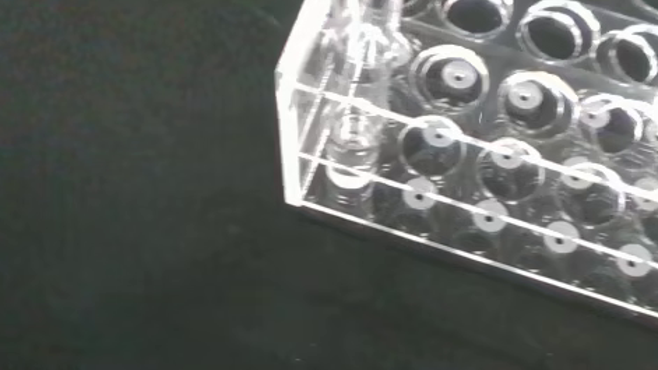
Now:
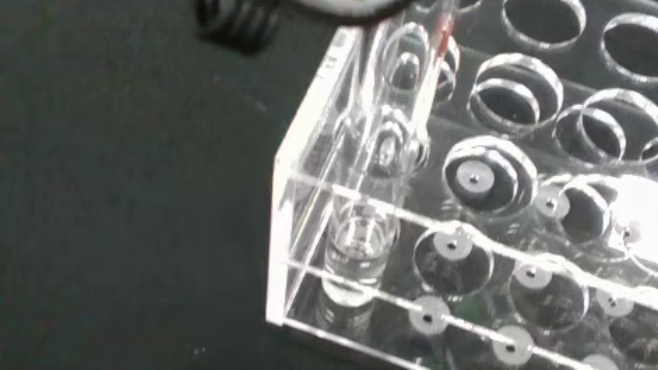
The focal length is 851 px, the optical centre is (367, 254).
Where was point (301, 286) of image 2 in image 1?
[313, 175]
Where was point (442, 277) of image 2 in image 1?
[432, 161]
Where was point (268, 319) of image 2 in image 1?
[288, 201]
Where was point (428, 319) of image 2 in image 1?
[419, 197]
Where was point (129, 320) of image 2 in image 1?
[175, 208]
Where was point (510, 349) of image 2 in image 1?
[488, 220]
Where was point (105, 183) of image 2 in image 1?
[146, 95]
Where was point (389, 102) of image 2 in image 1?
[365, 19]
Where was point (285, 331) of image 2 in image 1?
[302, 211]
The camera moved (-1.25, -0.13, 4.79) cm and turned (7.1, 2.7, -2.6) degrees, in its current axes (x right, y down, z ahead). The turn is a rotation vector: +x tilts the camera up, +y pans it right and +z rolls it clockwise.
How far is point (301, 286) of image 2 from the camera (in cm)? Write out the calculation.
Same point in image 1: (313, 175)
Lens distortion: small
Without the rotation = (313, 175) rotated by (-7.1, -2.7, 2.6) degrees = (274, 277)
Disparity in x = 274 - 301 = -27 px
Pixels from centre = 274 - 367 = -93 px
Depth = (focal length * move right - pixels from centre * move ahead) / disparity = (851 * (-1.25) - (-93) * 4.79) / (-27) = (-1063.75 - (-445.47)) / (-27) = -618.28 / (-27) = 22.9 cm
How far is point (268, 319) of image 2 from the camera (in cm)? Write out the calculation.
Same point in image 1: (288, 201)
Lens distortion: small
Without the rotation = (288, 201) rotated by (-7.1, -2.7, 2.6) degrees = (247, 302)
Disparity in x = 247 - 268 = -21 px
Pixels from centre = 247 - 367 = -120 px
Depth = (focal length * move right - pixels from centre * move ahead) / disparity = (851 * (-1.25) - (-120) * 4.79) / (-21) = (-1063.75 - (-574.8)) / (-21) = -488.95 / (-21) = 23.3 cm
